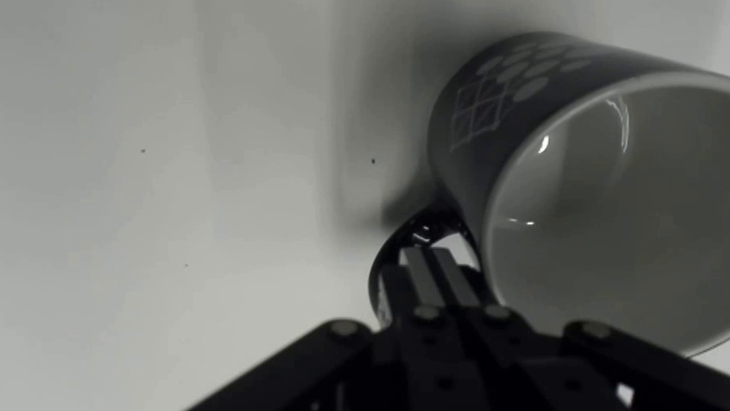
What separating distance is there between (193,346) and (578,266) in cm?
18.0

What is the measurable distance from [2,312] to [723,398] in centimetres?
29.2

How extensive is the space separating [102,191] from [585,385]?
0.218 meters

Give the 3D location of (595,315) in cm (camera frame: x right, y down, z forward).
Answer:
(8.5, 4.1, 22.2)

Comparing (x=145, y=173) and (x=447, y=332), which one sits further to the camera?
(x=145, y=173)

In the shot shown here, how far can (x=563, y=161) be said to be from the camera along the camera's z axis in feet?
0.819

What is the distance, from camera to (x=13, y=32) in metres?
0.225

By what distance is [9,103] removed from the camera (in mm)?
235

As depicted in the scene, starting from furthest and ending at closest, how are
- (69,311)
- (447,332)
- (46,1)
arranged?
(69,311), (46,1), (447,332)

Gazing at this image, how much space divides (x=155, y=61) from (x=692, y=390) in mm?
210

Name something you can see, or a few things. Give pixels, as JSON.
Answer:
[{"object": "glossy black curved handle", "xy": [394, 250]}]

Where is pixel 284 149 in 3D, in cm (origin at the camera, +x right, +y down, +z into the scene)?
(-3.5, -2.4, 24.5)

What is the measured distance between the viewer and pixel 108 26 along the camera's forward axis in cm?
22.6

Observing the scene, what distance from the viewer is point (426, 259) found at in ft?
0.532

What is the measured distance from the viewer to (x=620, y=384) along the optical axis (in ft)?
0.384

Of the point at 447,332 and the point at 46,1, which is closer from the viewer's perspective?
the point at 447,332

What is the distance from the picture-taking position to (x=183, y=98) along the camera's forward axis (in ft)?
0.777

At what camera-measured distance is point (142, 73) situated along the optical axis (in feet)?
0.763
